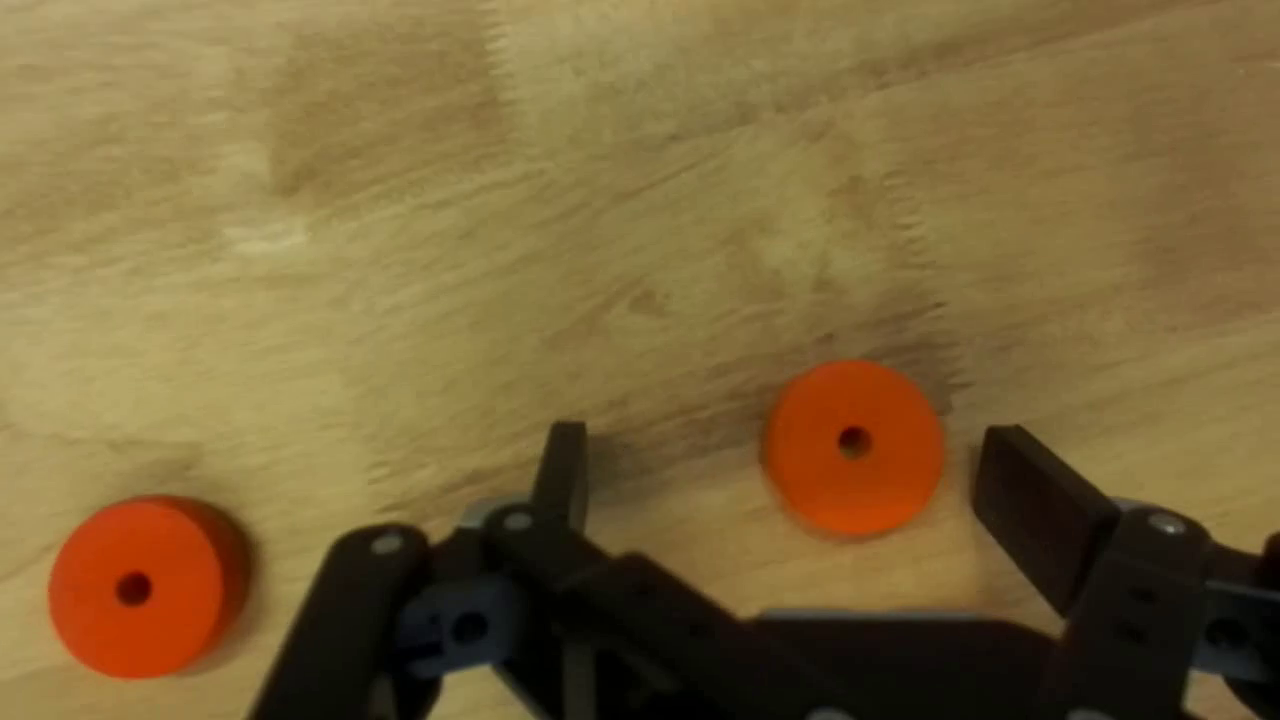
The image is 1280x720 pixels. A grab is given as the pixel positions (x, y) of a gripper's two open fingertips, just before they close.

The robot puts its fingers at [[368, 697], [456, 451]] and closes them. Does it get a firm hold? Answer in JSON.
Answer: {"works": false, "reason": "misses"}

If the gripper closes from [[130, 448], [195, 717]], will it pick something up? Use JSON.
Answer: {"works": true}

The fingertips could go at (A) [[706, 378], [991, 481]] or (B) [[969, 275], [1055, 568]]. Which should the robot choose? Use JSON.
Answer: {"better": "A", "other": "misses"}

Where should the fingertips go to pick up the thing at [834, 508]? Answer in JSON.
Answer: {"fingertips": [[839, 580], [843, 313]]}

